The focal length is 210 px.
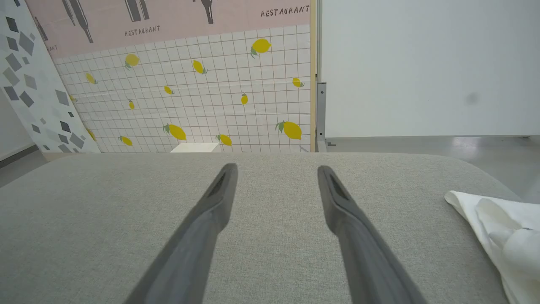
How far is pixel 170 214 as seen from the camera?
306 mm

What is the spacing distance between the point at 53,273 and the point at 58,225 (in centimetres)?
10.0

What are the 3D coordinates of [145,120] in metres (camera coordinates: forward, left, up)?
(1.080, 0.650, 0.161)

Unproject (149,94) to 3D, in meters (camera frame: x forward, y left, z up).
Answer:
(0.998, 0.579, 0.278)

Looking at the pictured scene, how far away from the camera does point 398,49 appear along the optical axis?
883 millimetres

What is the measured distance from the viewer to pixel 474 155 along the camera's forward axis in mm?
1007

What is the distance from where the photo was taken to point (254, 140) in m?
1.022

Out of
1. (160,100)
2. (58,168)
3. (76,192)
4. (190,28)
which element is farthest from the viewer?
(160,100)

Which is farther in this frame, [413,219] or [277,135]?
[277,135]

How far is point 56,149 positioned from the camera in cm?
131.4

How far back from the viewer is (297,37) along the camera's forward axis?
0.774 meters

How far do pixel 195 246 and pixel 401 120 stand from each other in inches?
46.76

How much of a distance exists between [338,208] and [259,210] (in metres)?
0.230

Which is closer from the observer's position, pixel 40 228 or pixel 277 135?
pixel 40 228

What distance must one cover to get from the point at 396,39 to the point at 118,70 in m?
1.256

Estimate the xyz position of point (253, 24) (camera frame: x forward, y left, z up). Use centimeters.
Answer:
(77.7, 6.0, 48.0)

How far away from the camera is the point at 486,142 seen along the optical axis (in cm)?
100.0

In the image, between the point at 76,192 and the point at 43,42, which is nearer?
the point at 76,192

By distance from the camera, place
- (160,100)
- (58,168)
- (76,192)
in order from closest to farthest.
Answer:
(76,192) < (58,168) < (160,100)

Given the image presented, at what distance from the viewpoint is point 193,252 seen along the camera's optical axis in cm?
6.5

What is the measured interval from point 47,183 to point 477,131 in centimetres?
161.4

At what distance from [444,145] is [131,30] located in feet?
5.143

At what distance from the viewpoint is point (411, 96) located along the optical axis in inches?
37.94
